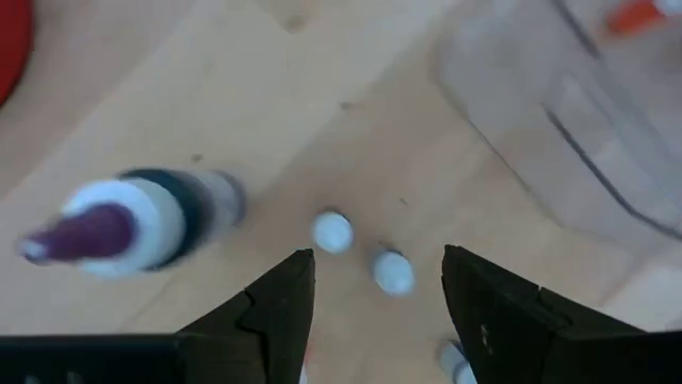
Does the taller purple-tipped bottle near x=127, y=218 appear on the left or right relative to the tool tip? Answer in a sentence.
For the taller purple-tipped bottle near x=127, y=218, it's left.
